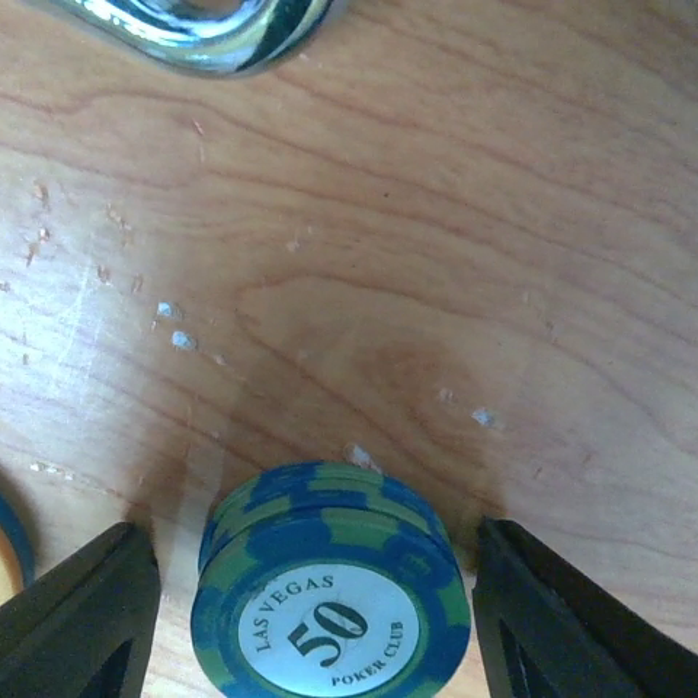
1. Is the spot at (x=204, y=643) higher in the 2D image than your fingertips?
No.
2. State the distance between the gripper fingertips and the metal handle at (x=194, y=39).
3.0 inches.
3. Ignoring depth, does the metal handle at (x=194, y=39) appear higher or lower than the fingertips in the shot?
Higher.
